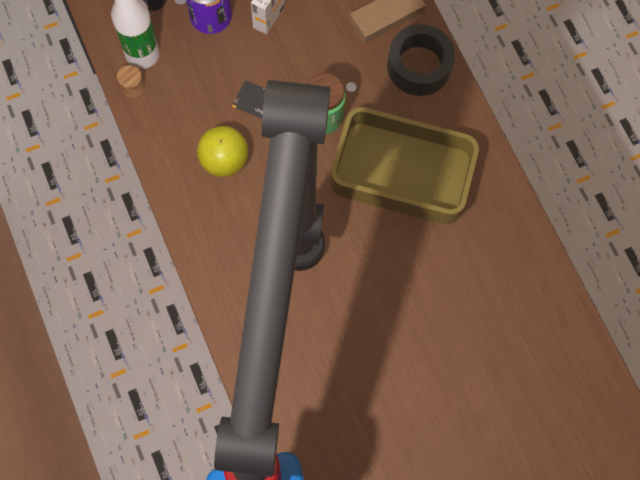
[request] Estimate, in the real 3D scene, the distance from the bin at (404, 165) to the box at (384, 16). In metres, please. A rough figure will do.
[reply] 0.3 m
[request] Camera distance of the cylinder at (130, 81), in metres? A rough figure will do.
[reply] 1.7 m
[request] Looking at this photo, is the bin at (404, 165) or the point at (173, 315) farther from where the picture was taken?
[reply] The point at (173, 315)
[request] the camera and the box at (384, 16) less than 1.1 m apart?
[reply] No
